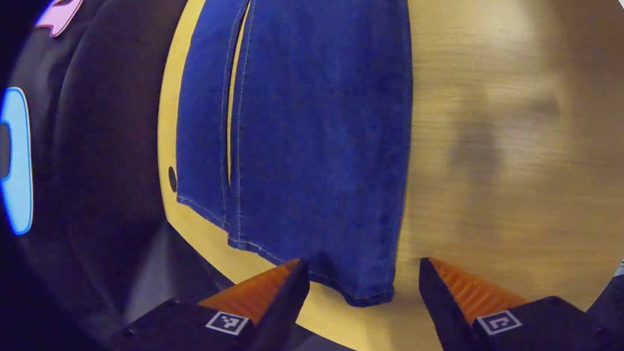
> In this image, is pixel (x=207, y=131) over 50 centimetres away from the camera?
No.
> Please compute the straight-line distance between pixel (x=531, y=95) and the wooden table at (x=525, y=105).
0.7 centimetres.
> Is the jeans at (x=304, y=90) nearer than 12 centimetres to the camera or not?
No.
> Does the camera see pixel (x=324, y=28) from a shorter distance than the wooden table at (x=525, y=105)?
No.
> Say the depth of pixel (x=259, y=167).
19.9 centimetres.
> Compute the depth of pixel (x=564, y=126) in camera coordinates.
6.4 centimetres.
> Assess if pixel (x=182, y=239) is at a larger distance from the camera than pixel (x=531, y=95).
Yes.
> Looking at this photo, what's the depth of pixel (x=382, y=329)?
15.6 centimetres.
